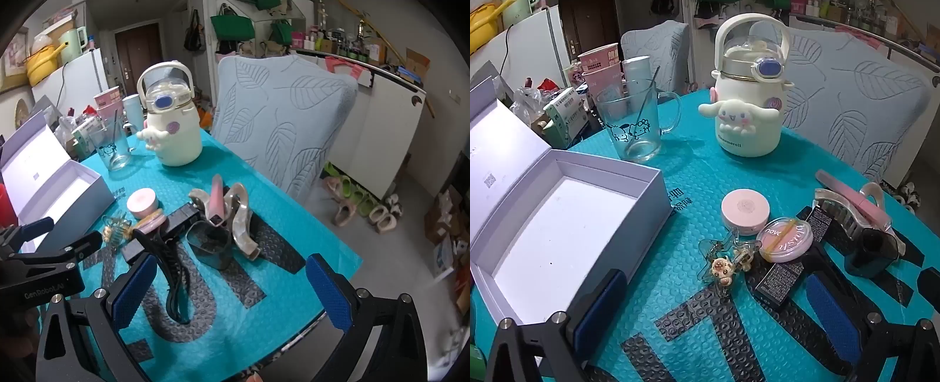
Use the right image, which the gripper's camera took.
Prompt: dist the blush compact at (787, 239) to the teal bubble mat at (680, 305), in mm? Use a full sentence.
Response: The vector from the blush compact at (787, 239) to the teal bubble mat at (680, 305) has a length of 111 millimeters.

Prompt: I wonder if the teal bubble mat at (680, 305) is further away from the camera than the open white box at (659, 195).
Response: no

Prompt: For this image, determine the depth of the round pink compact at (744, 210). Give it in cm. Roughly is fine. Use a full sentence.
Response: From the lens, the round pink compact at (744, 210) is about 21 centimeters away.

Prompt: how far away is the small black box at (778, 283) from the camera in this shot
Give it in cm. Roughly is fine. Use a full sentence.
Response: Along the camera's viewing axis, the small black box at (778, 283) is 16 centimeters out.

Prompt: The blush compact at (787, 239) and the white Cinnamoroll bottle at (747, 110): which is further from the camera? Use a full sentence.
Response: Looking at the blush compact at (787, 239) and the white Cinnamoroll bottle at (747, 110), the one further back is the white Cinnamoroll bottle.

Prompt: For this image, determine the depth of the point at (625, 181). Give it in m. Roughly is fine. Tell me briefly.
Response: The point at (625, 181) sits 0.25 meters from the camera.

